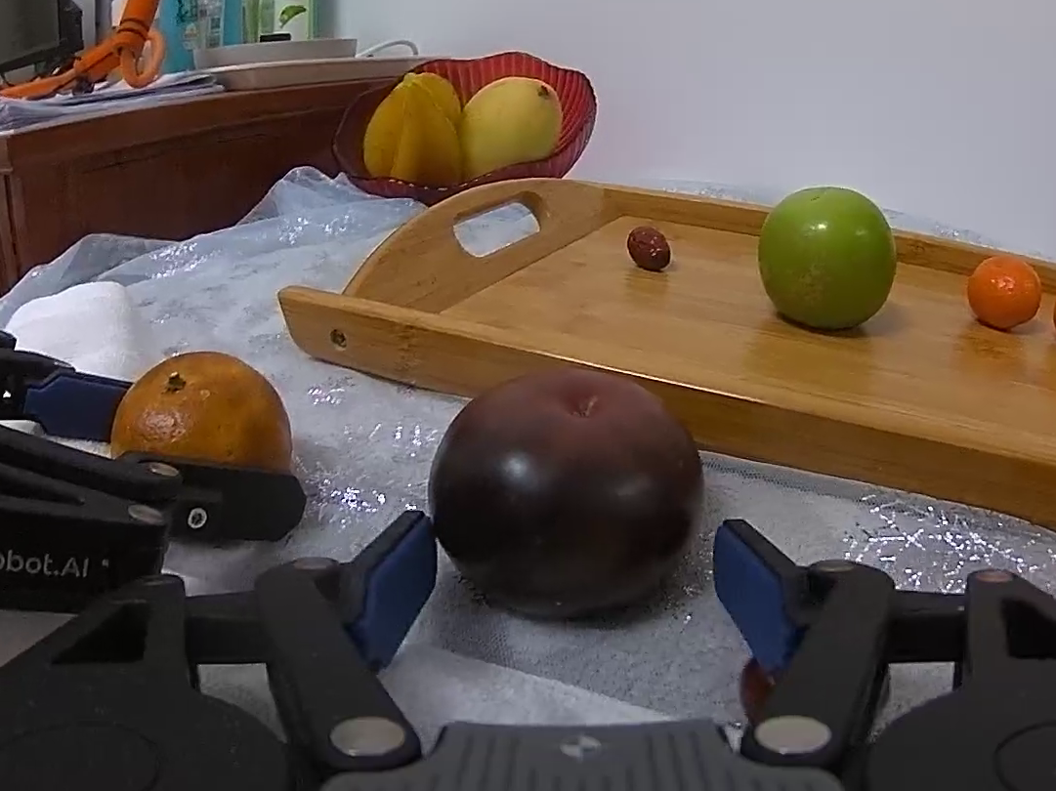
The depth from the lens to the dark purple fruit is 147 millimetres.
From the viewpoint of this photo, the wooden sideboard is 378 millimetres away.
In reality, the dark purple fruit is 61 millimetres wide.
